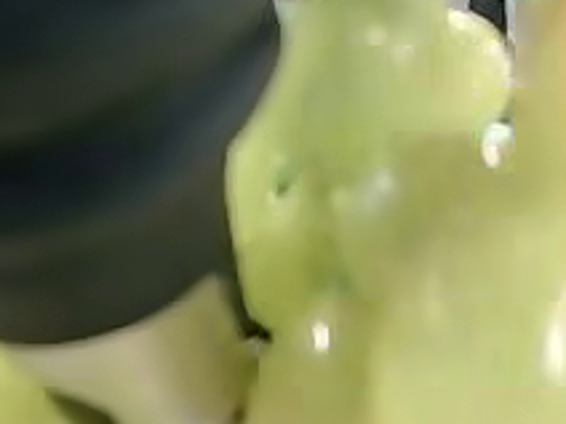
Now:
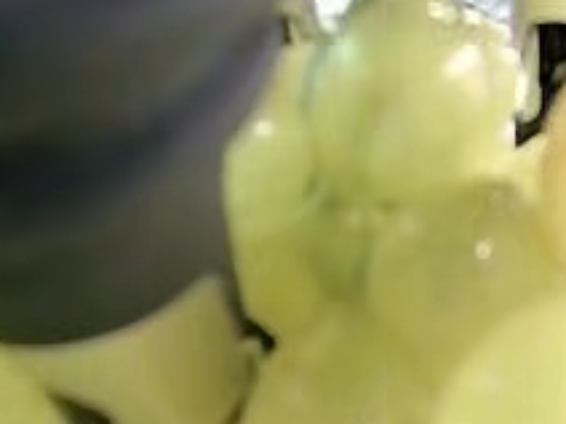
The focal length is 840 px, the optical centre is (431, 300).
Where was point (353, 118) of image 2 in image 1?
moved
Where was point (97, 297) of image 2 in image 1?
on the gripper
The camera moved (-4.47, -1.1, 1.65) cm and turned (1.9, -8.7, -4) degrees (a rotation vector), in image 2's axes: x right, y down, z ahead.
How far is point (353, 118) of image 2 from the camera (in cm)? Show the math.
Same point in image 1: it moved, so can't triangulate
Estimated depth ≈ 10.9 cm
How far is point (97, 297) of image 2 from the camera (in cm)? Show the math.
Same point in image 1: it moves with the camera, so can't triangulate
Estimated depth ≈ 7.1 cm
